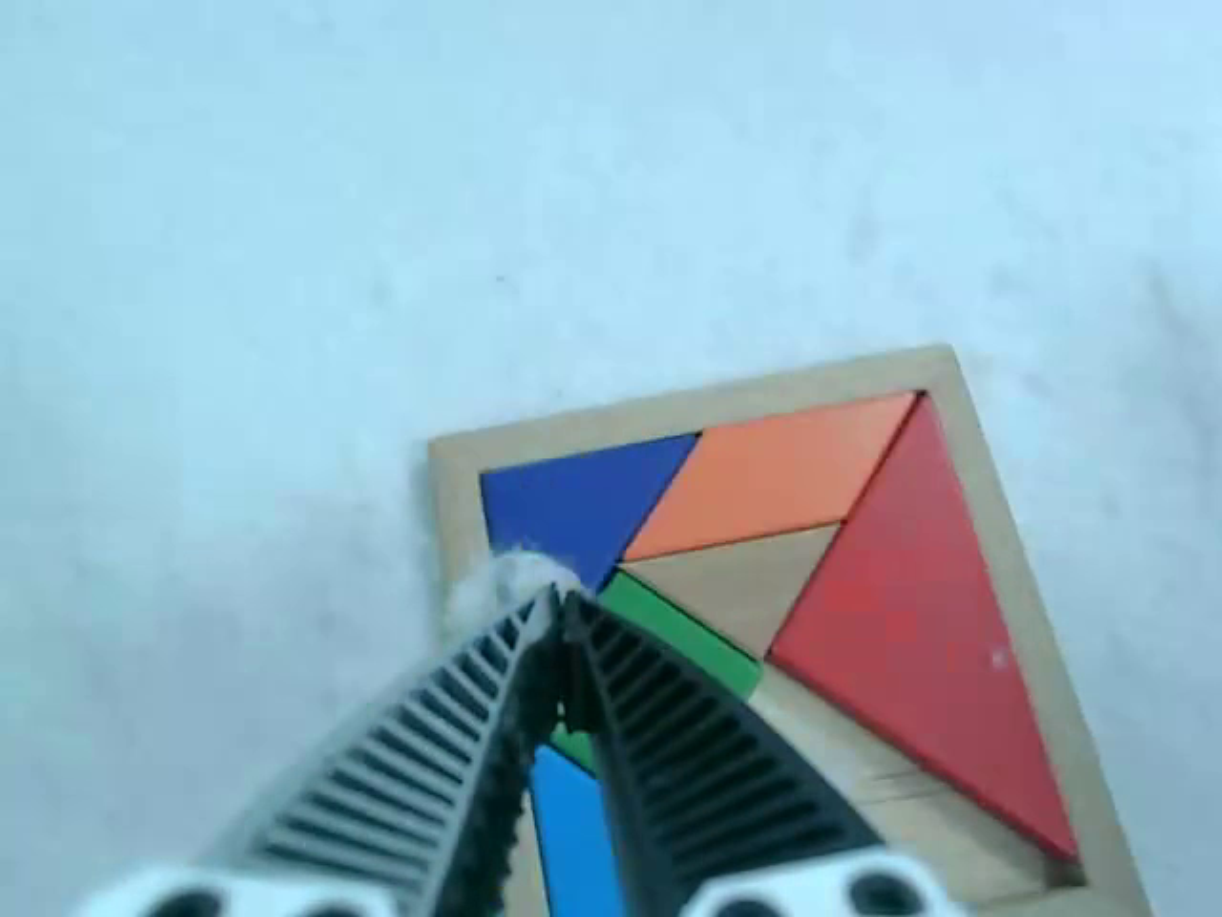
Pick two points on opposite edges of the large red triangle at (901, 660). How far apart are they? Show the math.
Actual size ≈ 3.8 cm
Edge pixels: (816, 689), (1004, 627)
Size in the image = √((1004 − 816)² + (689 − 627)²) = 198 px
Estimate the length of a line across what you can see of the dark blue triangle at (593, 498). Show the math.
Actual size ≈ 2.4 cm
Edge pixels: (586, 454), (608, 578)
Size in the image = √((608 − 586)² + (578 − 454)²) = 126 px
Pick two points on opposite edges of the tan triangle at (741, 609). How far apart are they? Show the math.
Actual size ≈ 2.0 cm
Edge pixels: (730, 545), (749, 654)
Size in the image = √((749 − 730)² + (654 − 545)²) = 111 px
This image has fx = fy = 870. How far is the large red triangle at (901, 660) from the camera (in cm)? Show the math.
Distance from the camera = focal length × actual size ÷ size in the image = 870 × 3.8 ÷ 198 = 16.7 cm
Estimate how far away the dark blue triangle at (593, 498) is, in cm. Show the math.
Distance from the camera = focal length × actual size ÷ size in the image = 870 × 2.4 ÷ 126 = 16.6 cm
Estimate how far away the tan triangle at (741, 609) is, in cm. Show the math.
Distance from the camera = focal length × actual size ÷ size in the image = 870 × 2.0 ÷ 111 = 15.7 cm
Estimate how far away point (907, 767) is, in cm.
16.3
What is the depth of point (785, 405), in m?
0.175
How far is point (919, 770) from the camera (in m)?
0.162
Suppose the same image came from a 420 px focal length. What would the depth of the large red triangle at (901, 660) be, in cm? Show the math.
Distance from the camera = focal length × actual size ÷ size in the image = 420 × 3.8 ÷ 198 = 8.1 cm
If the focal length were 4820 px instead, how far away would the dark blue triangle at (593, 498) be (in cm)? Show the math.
Distance from the camera = focal length × actual size ÷ size in the image = 4820 × 2.4 ÷ 126 = 91.8 cm
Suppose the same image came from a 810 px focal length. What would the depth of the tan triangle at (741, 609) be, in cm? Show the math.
Distance from the camera = focal length × actual size ÷ size in the image = 810 × 2.0 ÷ 111 = 14.6 cm
